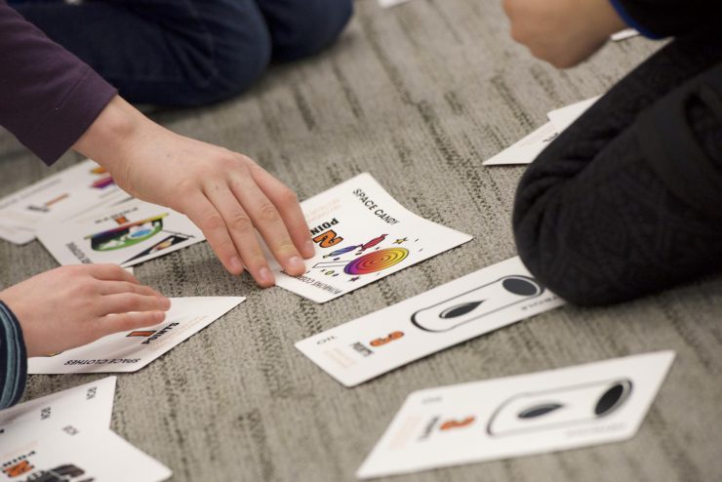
Tell me if the spot at (401, 243) is farther away than the white card at (520, 416). -> yes
depth of the spot at (400, 197)
Use millimeters. Answer in a sentence. -> That's 1027 mm.
Give me the range from the camera to the spot at (345, 297). Use millimeters. Answer in a sentence. -> That's 920 mm.
Could you estimate how far the spot at (3, 109) is from the camera, in millimeters? Tell me briefly. -> Around 1013 mm.
How far is the spot at (401, 243) away from the white card at (520, 416), in millimeters? Tell me briefly. -> Looks like 217 mm.
